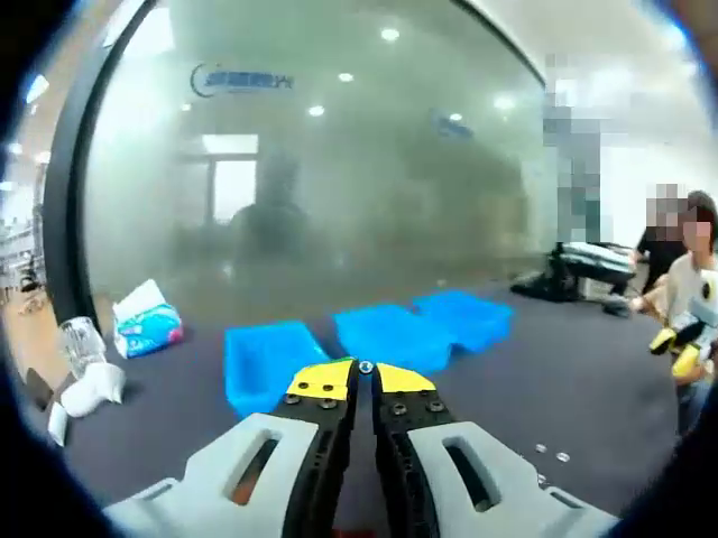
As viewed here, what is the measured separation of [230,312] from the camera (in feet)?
1.396

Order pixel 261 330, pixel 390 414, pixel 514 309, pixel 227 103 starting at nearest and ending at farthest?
1. pixel 390 414
2. pixel 261 330
3. pixel 227 103
4. pixel 514 309

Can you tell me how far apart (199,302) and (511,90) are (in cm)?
143.0

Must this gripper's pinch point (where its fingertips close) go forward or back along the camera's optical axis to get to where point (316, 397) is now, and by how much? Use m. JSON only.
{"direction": "back", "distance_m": 0.056}

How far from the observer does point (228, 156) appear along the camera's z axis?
1.239ft

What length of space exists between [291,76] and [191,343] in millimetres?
584

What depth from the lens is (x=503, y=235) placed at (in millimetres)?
827

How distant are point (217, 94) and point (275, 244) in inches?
14.18

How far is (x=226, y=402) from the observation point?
210 mm

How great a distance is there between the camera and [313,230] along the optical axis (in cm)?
48.9

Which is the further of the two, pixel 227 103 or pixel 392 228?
pixel 392 228

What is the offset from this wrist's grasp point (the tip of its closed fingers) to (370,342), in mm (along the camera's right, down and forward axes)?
(7, 71, 212)

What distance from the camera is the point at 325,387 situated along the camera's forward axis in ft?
0.248

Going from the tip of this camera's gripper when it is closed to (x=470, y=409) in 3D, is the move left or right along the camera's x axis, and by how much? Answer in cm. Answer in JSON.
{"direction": "right", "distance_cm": 12.2}

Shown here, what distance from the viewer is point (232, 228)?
0.408 metres

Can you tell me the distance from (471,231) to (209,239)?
0.731 meters

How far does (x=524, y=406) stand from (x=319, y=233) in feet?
1.562

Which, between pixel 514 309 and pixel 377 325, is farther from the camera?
pixel 514 309

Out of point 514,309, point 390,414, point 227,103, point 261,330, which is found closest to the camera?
point 390,414

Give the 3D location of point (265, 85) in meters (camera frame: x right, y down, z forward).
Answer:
(-0.220, -0.374, 0.377)

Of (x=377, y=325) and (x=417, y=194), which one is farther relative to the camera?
(x=417, y=194)

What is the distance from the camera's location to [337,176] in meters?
0.494

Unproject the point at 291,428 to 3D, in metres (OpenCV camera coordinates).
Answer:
(-0.021, 0.047, 0.052)

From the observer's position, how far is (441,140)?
0.615 metres

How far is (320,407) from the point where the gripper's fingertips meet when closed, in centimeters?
6.2

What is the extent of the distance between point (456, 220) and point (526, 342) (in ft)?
1.418

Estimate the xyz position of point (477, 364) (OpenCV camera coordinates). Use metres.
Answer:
(0.166, 0.159, 0.308)
